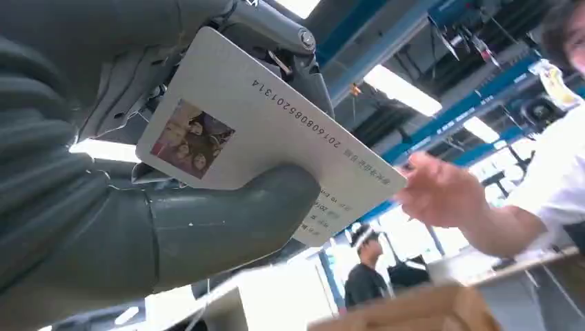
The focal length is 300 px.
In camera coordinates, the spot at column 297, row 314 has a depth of 52.8 centimetres.
